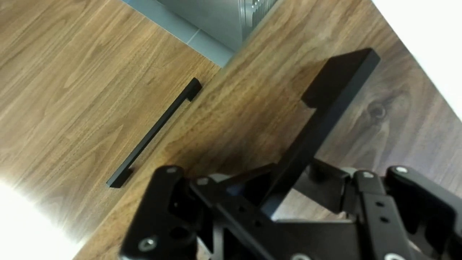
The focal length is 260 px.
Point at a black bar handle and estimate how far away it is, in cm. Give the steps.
Location: (121, 175)
Edges: (111, 187), (199, 81)
Apparent size = √((199 − 111)² + (187 − 81)²) = 138 px
Real size ≈ 21.5 cm
Depth = focal length × real size ÷ apparent size = 260 × 21.5 ÷ 138 = 40.5 cm
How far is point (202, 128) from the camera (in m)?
0.144
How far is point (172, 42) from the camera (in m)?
0.490
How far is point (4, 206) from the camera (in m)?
0.439
